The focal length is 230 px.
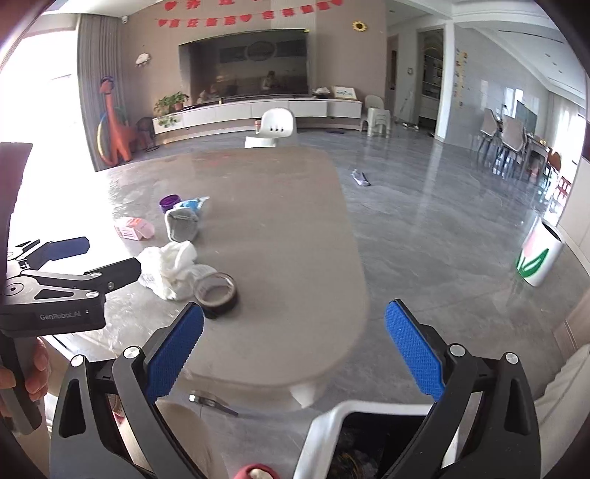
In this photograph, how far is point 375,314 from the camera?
0.670 m

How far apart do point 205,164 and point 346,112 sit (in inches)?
96.48

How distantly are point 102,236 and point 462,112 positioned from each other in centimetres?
418.1

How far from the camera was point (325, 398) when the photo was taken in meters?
0.476

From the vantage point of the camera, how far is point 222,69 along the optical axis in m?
2.022

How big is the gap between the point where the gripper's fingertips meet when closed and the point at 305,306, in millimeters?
112

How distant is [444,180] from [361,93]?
1692 millimetres

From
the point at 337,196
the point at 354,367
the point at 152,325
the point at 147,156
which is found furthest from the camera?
the point at 147,156

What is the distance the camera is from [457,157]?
2177 millimetres

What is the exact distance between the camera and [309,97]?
90.94 inches

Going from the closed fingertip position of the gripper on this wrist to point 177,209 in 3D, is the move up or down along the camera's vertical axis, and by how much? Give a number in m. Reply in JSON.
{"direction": "up", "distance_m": 0.085}

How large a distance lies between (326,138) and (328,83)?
0.811m

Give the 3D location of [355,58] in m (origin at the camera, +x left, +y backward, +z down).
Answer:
(-0.760, -2.071, -2.331)

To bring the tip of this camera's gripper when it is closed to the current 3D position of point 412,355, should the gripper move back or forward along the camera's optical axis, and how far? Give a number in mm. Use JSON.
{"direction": "back", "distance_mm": 52}

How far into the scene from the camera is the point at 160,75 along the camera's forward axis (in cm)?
190.9

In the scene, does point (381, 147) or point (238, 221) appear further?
point (381, 147)

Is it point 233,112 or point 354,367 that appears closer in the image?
point 354,367

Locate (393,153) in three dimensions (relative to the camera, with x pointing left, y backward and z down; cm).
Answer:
(-98.8, -200.1, -89.4)

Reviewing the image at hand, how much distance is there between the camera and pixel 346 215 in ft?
1.212

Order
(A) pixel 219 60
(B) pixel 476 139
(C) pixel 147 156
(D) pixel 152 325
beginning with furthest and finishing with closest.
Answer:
(B) pixel 476 139, (C) pixel 147 156, (A) pixel 219 60, (D) pixel 152 325

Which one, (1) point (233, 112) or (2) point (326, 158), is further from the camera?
(1) point (233, 112)

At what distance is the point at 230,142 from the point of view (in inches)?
88.76

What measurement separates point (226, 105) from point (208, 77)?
480 millimetres

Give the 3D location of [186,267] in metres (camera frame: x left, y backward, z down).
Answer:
(0.135, -0.258, 0.032)

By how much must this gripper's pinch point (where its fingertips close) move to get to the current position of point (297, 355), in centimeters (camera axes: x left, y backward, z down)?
(-0.1, -6.4, 7.0)

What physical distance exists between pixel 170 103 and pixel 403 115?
3.973 m

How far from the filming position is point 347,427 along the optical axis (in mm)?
239
